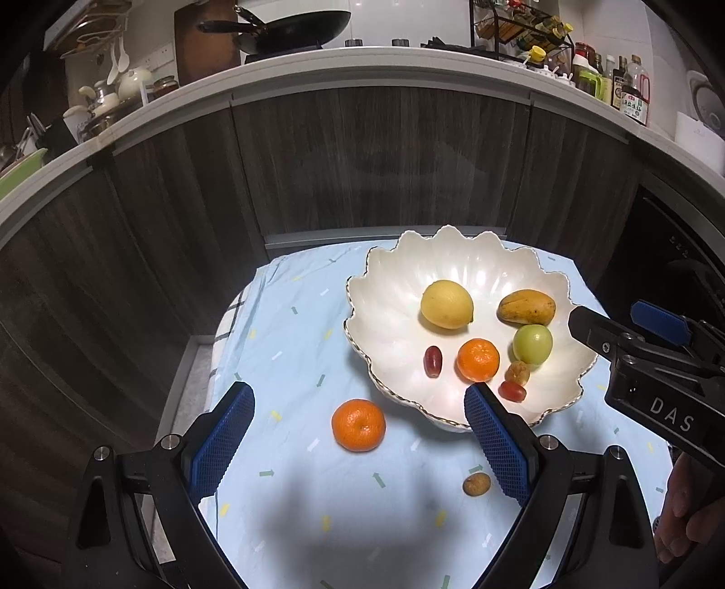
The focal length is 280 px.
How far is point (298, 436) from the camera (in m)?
0.24
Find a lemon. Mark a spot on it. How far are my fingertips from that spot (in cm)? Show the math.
Where the fingertips would meet: pixel (358, 381), depth ≈ 13.1 cm
Lemon: pixel (447, 303), depth ≈ 29.0 cm
Forward = object depth - fingertip depth = 29.0 - 13.1 = 15.9 cm
Right of the fingertips ≈ 9.5 cm
Down from the fingertips ≈ -4.0 cm
Total distance = sqrt(forward^2 + right^2 + down^2) = sqrt(15.9^2 + 9.5^2 + (-4.0)^2) = 18.9 cm
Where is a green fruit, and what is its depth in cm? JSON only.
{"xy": [532, 340], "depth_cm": 25.3}
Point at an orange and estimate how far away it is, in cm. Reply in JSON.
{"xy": [358, 420], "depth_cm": 22.1}
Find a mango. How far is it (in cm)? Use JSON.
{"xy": [529, 307], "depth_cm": 29.0}
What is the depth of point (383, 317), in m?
0.32
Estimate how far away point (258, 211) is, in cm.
55.6
